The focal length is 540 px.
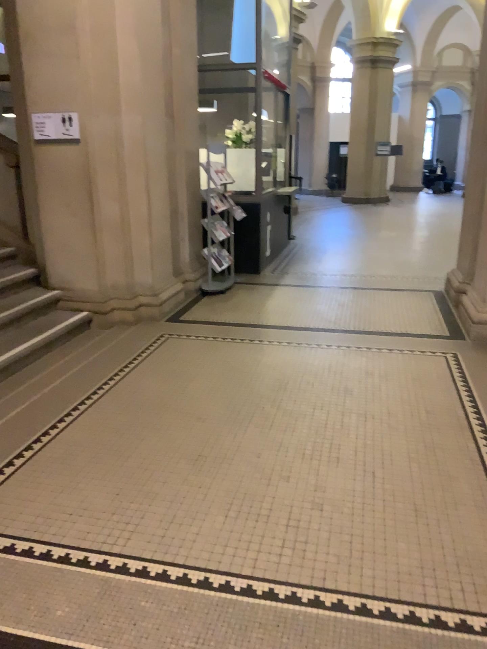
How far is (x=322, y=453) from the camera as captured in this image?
279 centimetres

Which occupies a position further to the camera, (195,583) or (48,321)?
(48,321)

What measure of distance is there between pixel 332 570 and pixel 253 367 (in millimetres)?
2046

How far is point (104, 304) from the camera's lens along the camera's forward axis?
4.93m

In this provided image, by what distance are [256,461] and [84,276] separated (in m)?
2.85

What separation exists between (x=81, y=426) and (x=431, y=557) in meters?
1.96

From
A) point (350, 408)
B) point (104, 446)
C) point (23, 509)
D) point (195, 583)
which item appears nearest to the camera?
point (195, 583)

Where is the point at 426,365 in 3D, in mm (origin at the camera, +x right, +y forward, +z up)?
(1343, 3936, -349)

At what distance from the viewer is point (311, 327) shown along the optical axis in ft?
15.8

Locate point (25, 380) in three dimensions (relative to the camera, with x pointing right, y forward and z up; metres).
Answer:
(-1.51, 3.73, -0.44)

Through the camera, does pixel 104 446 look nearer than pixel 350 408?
Yes

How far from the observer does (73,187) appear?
466 cm

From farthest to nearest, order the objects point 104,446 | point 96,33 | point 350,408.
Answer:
point 96,33 → point 350,408 → point 104,446

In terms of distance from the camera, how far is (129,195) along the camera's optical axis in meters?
4.83

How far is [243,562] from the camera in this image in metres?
2.04

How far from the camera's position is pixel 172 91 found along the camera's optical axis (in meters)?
4.95

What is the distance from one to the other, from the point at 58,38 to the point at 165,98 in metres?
0.99

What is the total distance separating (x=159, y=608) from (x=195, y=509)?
54cm

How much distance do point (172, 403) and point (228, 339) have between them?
128 centimetres

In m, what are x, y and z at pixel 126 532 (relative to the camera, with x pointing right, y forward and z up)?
(-0.47, 2.20, -0.88)

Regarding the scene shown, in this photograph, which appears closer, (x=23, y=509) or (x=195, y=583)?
(x=195, y=583)

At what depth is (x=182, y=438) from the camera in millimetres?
2934

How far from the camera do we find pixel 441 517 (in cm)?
229
